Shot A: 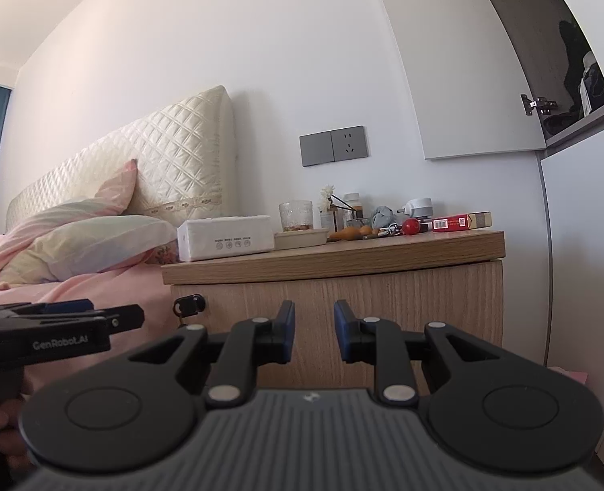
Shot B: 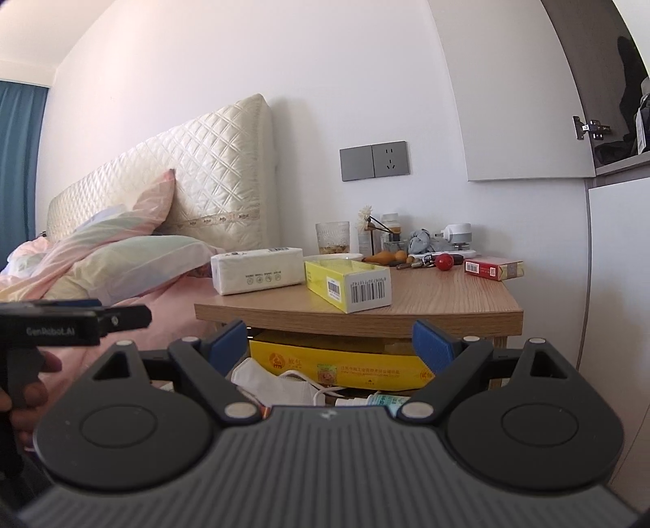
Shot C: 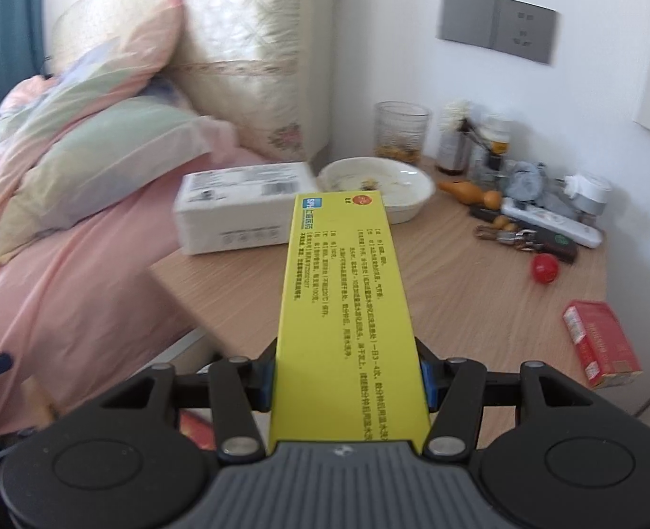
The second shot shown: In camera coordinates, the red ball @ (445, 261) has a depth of 46.7 cm.
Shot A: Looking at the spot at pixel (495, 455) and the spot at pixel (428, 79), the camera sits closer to the spot at pixel (495, 455).
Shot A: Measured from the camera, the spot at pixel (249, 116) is 79.3 cm away.
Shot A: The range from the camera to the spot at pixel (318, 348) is 30.2 cm.
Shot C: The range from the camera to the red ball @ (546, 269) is 29.2 cm.
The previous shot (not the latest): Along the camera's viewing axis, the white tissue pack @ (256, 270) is 42.7 cm out.
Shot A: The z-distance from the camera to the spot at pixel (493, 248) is 23.2 cm.
